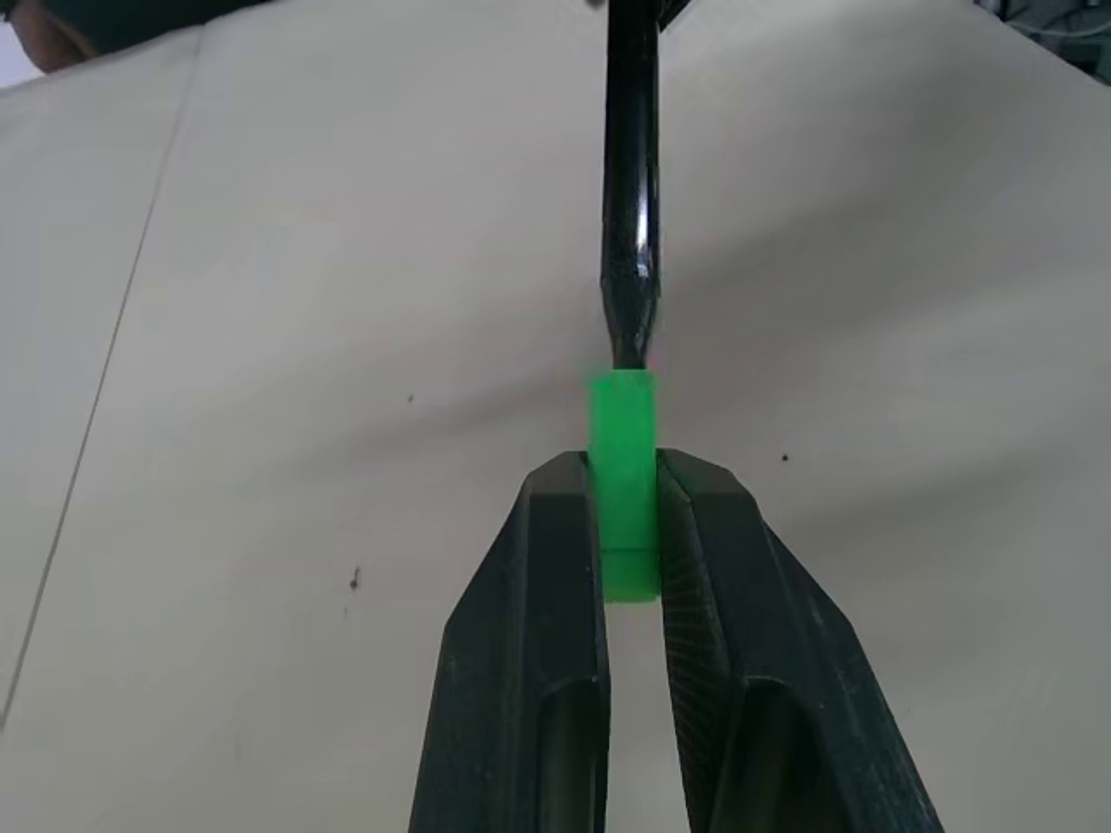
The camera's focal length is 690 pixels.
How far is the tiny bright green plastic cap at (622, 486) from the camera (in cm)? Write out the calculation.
Physical span ≈ 3.3 cm
Endpoints: (620, 370), (624, 601)
Apparent span = sqrt((624 - 620)^2 + (601 - 370)^2) = 231 px
Depth = focal length * physical span / apparent span = 690 * 3.3 / 231 = 9.9 cm
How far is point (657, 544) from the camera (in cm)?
9.1
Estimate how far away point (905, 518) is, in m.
0.160
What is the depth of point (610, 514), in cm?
9.2
